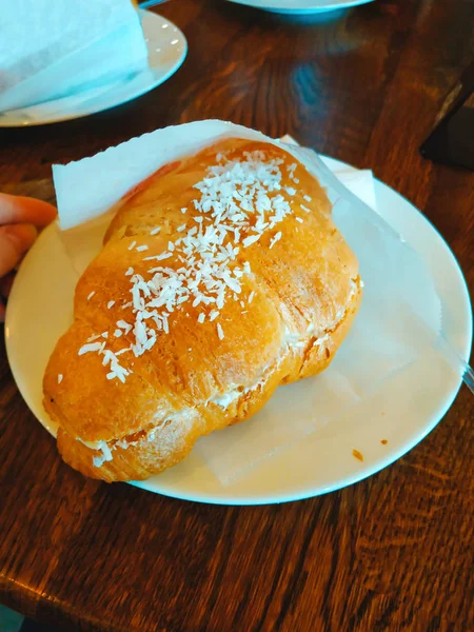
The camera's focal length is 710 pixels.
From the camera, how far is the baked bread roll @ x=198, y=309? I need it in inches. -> 11.1 in.
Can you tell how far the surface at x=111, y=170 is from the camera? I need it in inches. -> 13.5 in.
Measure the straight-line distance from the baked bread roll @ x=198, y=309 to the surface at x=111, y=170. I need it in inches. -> 4.0 in.
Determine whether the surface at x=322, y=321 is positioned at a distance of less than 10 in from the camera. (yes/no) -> No.
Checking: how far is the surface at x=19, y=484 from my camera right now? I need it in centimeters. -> 29.6 cm.
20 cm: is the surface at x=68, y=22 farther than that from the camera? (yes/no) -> Yes.
